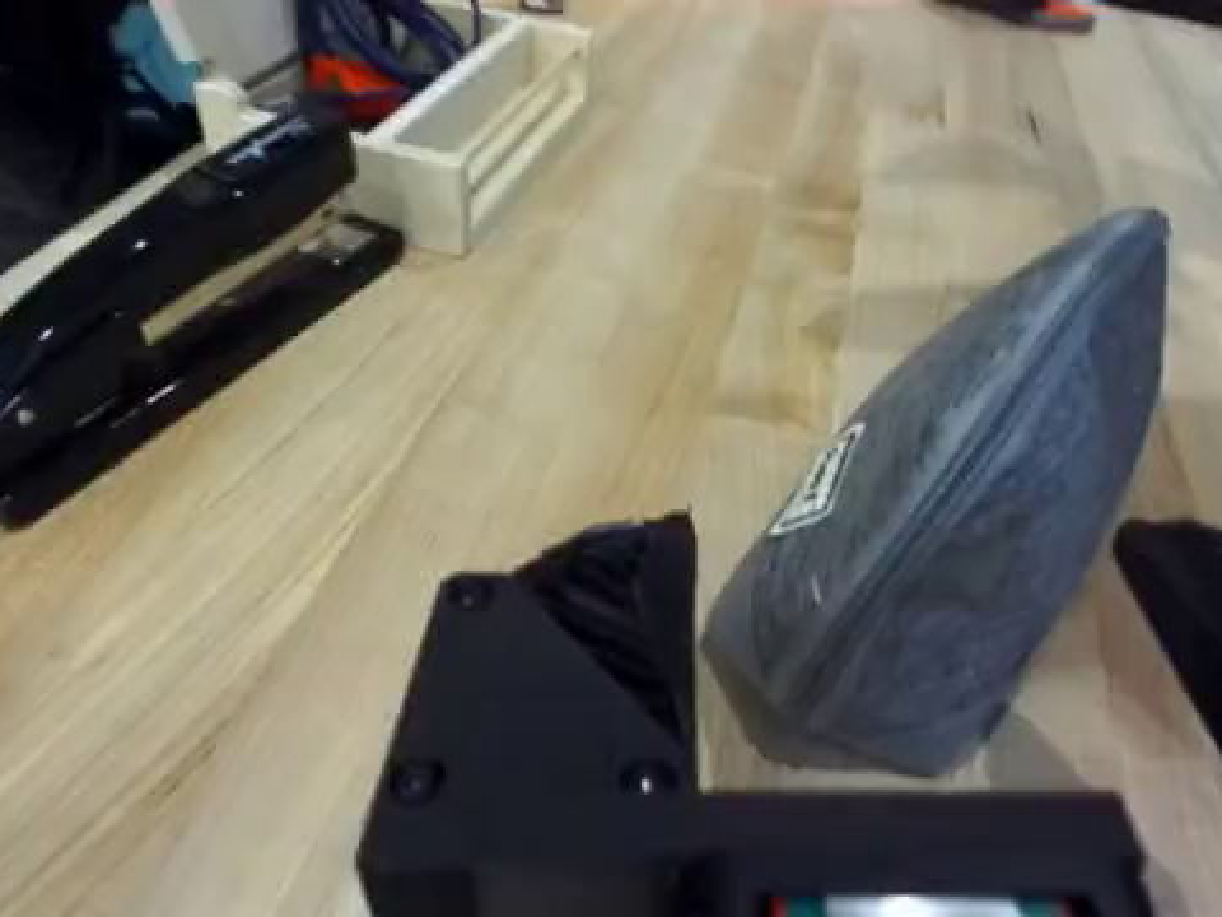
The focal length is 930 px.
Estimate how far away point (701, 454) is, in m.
0.326
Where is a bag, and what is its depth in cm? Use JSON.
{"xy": [948, 587], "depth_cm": 20.5}
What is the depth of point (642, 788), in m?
0.128
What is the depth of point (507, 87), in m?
0.482
